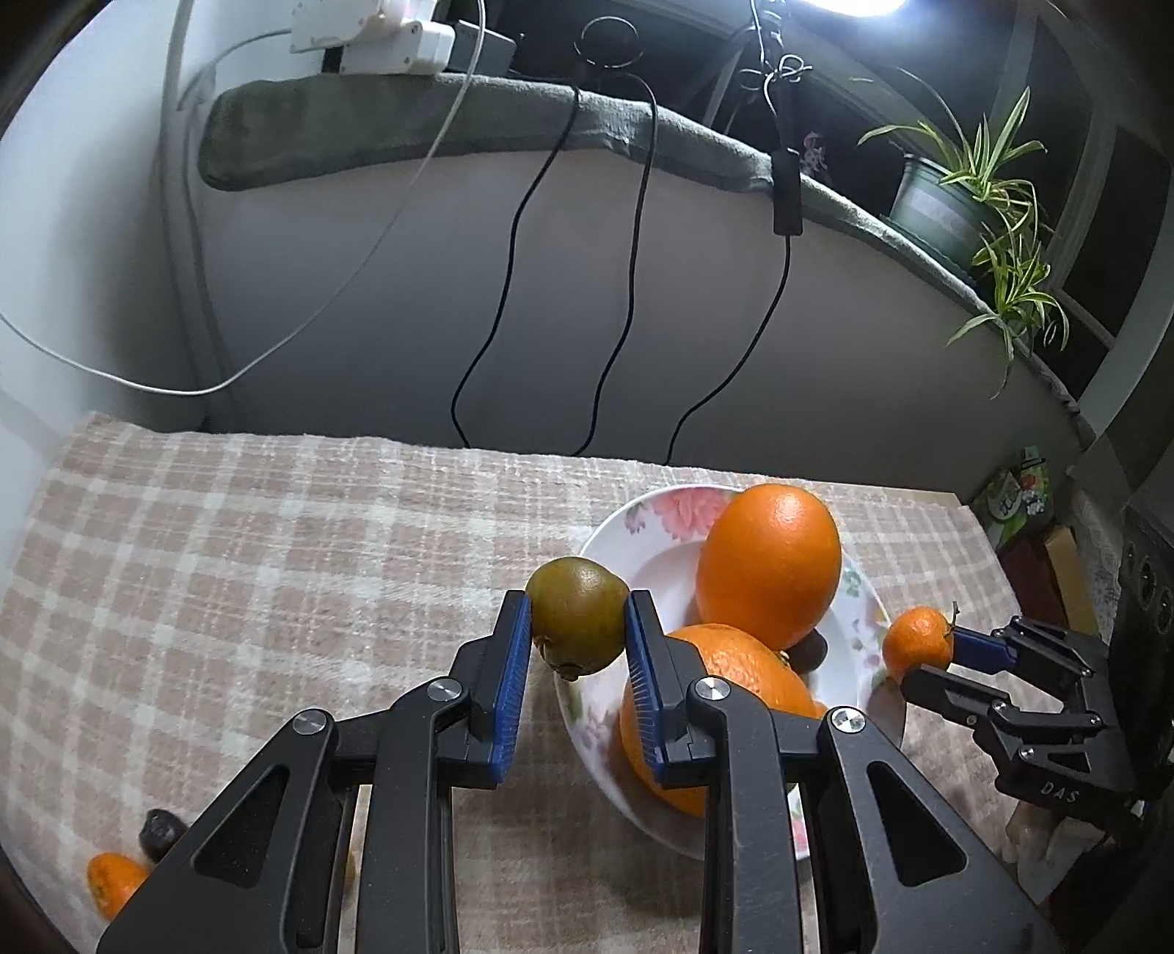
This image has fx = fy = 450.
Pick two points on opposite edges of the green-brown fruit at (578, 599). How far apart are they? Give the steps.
True size: about 3.4 cm
Opposite edges: (572, 556), (589, 674)
Size in the image = sqrt((589 - 572)^2 + (674 - 556)^2) = 119 px
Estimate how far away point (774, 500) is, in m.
0.174
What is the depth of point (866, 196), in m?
0.776
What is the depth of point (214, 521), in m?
0.168
